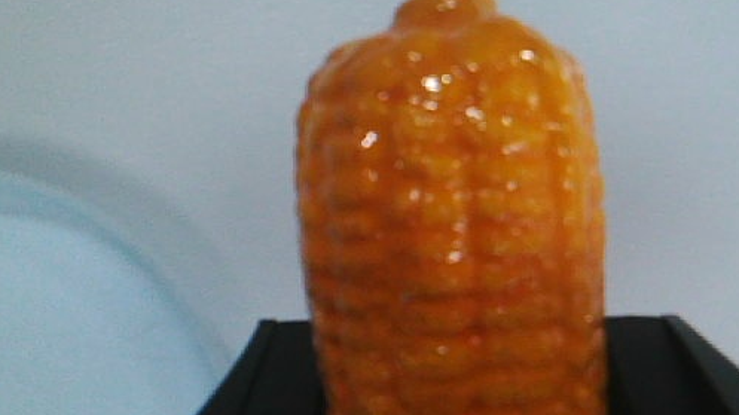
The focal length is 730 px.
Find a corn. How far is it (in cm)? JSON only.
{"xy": [451, 179], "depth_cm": 8.5}
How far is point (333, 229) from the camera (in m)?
0.088
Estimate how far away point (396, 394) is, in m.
0.086
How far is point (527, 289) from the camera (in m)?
0.086
